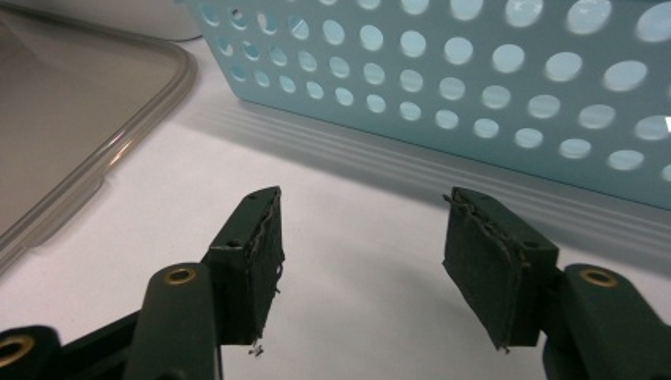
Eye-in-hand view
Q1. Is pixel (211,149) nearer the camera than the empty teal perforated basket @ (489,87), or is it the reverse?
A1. the empty teal perforated basket @ (489,87)

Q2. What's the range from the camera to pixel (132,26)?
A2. 0.242 m

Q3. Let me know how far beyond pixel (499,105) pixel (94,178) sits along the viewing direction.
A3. 0.055 m

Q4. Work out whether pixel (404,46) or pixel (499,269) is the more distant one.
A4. pixel (404,46)

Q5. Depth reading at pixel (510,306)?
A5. 0.070 m

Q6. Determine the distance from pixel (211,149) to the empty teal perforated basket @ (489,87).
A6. 0.131 m

